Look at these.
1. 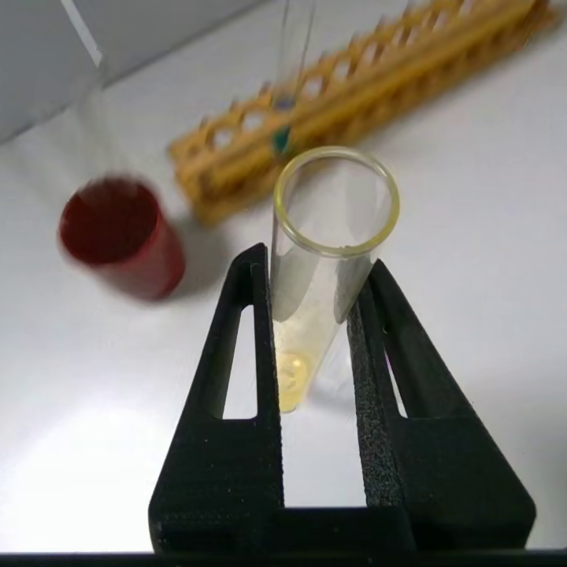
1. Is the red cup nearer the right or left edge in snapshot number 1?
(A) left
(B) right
A
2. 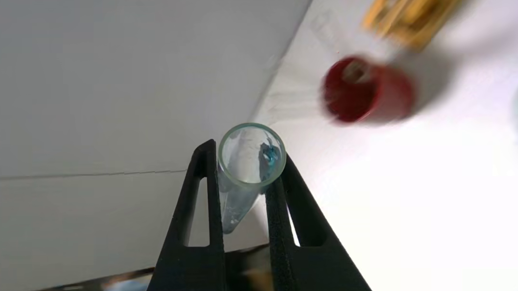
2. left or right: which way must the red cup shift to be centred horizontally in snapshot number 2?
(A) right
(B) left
B
